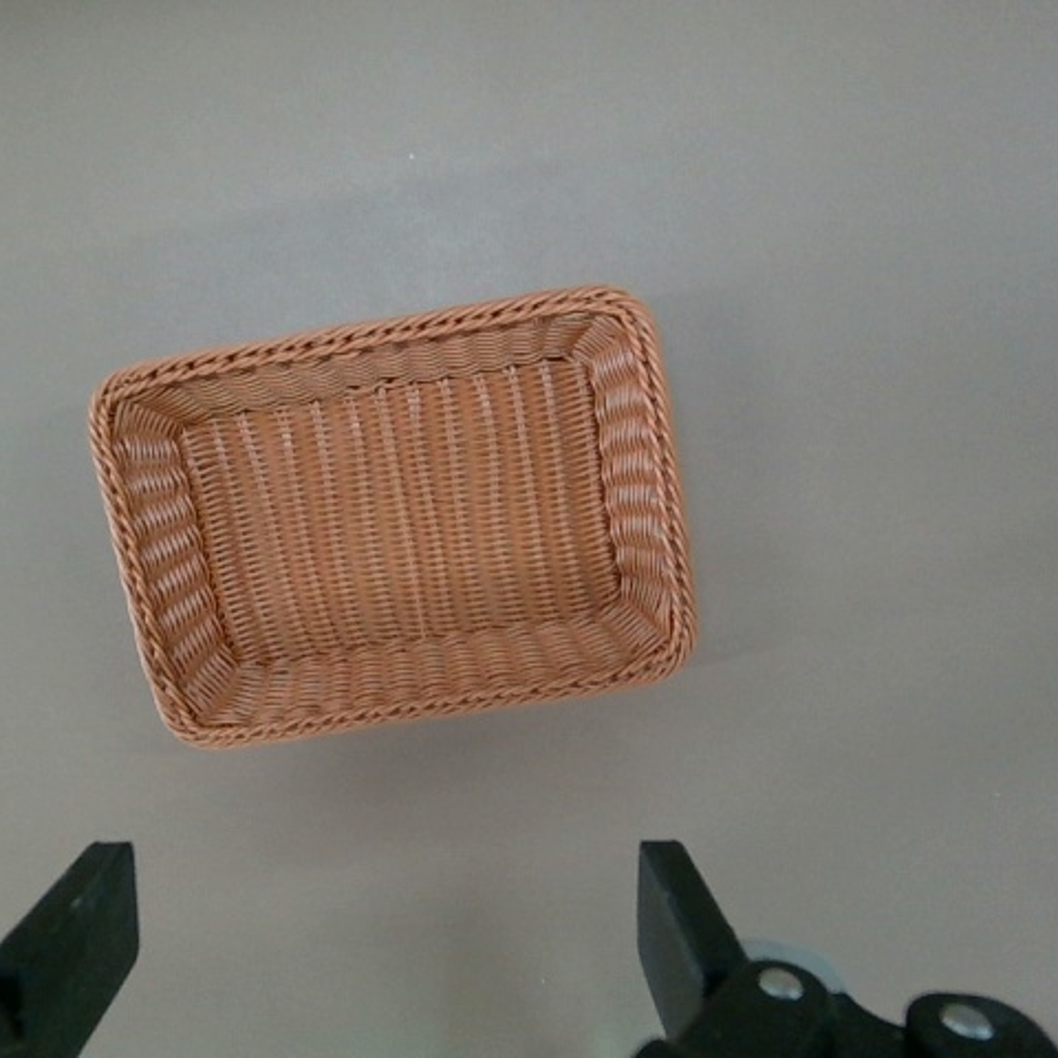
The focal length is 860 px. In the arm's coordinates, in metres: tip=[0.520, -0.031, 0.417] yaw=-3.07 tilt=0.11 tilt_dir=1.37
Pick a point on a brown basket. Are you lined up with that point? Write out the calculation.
Brown basket: at (415, 516)
Going straight down, the gripper lands at: (446, 512)
Gap right in the picture: about -0.021 m
Gap up in the picture: about -0.002 m
Picture right, in the arm's axes = (cos(yaw), sin(yaw)) = (cos(-3.07), sin(-3.07)) = (-0.997, -0.072)
Picture up, in the arm's axes = (-sin(yaw), cos(yaw)) = (0.072, -0.997)
Move = gap right * picture right + gap up * picture up = -0.021 * (-0.997, -0.072) + (-0.002) * (0.072, -0.997) = (0.021, 0.004) m
Goal = tip + move = (0.520, -0.031) + (0.021, 0.004) = (0.541, -0.027) m
Distance to move = sqrt(0.021^2 + 0.004^2) = 0.021 m
Lined up (within 0.02 m)? 0.021 >= 0.02, so no
